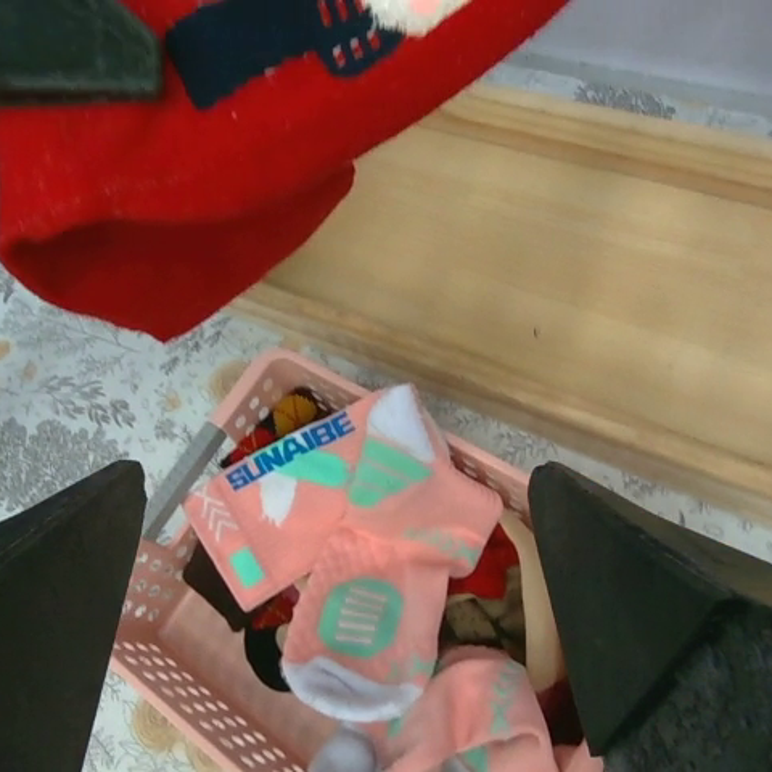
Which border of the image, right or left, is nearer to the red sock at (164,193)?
left
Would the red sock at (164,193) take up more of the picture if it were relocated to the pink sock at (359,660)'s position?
no
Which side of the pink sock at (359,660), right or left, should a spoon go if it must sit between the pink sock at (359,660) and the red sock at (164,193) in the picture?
left
